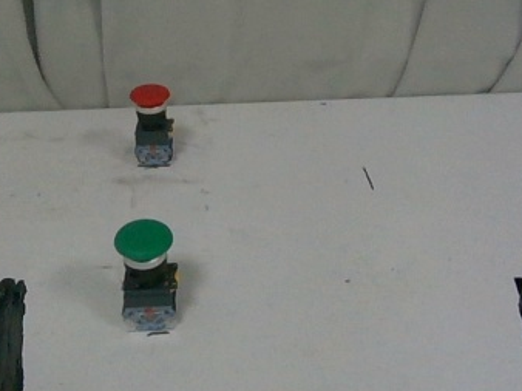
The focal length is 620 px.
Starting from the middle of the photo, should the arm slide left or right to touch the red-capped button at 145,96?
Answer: Left.
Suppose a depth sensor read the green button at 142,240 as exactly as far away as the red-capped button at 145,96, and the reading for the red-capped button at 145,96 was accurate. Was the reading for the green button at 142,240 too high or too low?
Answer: Too high.
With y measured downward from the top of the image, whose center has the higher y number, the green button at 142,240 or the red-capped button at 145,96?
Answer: The green button.
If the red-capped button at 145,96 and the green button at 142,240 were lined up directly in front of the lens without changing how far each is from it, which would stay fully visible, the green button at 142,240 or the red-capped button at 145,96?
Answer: The green button.
